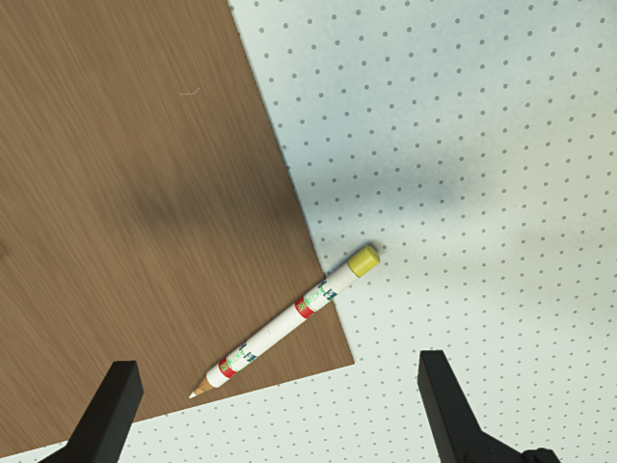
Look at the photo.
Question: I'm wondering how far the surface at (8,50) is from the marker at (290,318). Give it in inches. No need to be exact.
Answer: 7 in

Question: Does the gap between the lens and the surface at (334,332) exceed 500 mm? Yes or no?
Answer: no

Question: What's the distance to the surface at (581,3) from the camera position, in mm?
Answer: 212 mm

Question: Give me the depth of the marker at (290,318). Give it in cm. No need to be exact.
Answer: 26 cm

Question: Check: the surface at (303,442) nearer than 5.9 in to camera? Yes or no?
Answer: no

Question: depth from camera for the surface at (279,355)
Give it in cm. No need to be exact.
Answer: 29 cm

